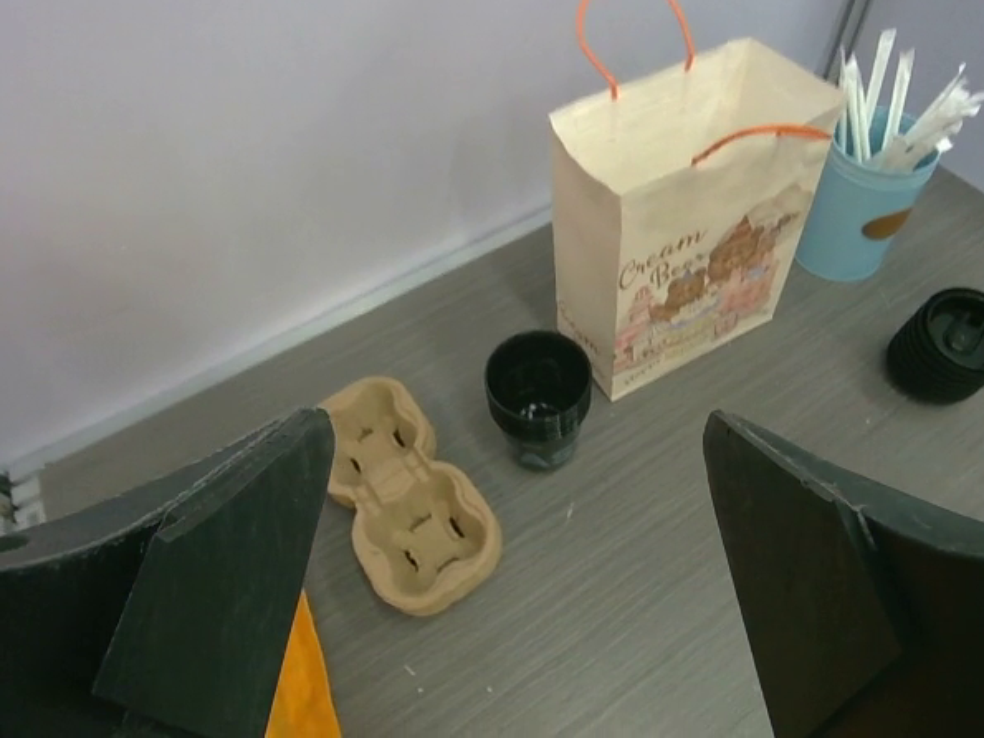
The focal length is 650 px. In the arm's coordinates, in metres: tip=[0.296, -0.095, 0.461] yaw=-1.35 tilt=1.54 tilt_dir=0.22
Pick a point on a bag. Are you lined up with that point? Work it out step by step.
Bag: pixel (685, 171)
Where the gripper would land, going straight down: (563, 718)
Error right in the picture ≈ 0.106 m
Error up in the picture ≈ 0.301 m
Picture right, in the arm's axes = (cos(yaw), sin(yaw)) = (cos(-1.35), sin(-1.35)) = (0.219, -0.976)
Picture up, in the arm's axes = (-sin(yaw), cos(yaw)) = (0.976, 0.219)
Move = error right × picture right + error up × picture up = 0.106 × (0.219, -0.976) + 0.301 × (0.976, 0.219) = (0.317, -0.038) m
Target = tip + move = (0.296, -0.095) + (0.317, -0.038) = (0.613, -0.133) m
Distance to move = √(0.317² + (-0.038)²) = 0.319 m
Lined up (within 0.02 m)? 0.319 ≥ 0.02, so no
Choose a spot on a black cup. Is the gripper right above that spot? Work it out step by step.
Black cup: pixel (538, 373)
Where the gripper would land, going straight down: (563, 718)
Error right in the picture ≈ -0.011 m
Error up in the picture ≈ 0.267 m
Picture right, in the arm's axes = (cos(yaw), sin(yaw)) = (cos(-1.35), sin(-1.35)) = (0.219, -0.976)
Picture up, in the arm's axes = (-sin(yaw), cos(yaw)) = (0.976, 0.219)
Move = error right × picture right + error up × picture up = -0.011 × (0.219, -0.976) + 0.267 × (0.976, 0.219) = (0.258, 0.069) m
Target = tip + move = (0.296, -0.095) + (0.258, 0.069) = (0.554, -0.026) m
Distance to move = √(0.258² + 0.069²) = 0.267 m
Lined up (within 0.02 m)? 0.267 ≥ 0.02, so no
